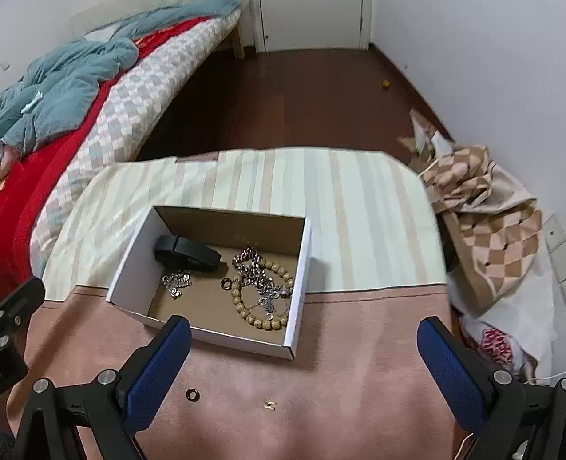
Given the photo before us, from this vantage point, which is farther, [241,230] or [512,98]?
[512,98]

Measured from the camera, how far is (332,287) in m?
0.28

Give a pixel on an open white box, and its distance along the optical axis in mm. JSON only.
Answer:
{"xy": [299, 289], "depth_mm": 208}

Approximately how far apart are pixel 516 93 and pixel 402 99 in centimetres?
87.6

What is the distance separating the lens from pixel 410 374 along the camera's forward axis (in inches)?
8.53

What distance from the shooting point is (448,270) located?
667 mm

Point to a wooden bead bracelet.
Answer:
(260, 293)

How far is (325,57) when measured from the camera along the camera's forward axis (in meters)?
1.76

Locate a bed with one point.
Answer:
[39,125]

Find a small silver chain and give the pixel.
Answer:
(174,281)

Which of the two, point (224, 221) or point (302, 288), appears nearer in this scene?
point (302, 288)

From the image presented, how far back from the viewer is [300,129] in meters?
1.20

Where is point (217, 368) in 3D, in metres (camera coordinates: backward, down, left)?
(-0.240, 0.135, 0.066)

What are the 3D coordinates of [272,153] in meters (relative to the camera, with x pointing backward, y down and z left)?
(-0.406, -0.116, 0.017)

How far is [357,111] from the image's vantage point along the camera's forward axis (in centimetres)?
126.6

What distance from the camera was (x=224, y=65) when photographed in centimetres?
180.7

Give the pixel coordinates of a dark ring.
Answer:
(227,283)

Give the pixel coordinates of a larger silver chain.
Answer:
(256,271)

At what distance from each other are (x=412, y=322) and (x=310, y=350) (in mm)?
109

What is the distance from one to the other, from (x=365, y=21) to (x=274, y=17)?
0.72 m

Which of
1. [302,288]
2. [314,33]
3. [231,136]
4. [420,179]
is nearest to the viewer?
[302,288]

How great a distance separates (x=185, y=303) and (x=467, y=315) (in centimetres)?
65.8

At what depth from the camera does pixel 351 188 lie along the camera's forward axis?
1.156ft
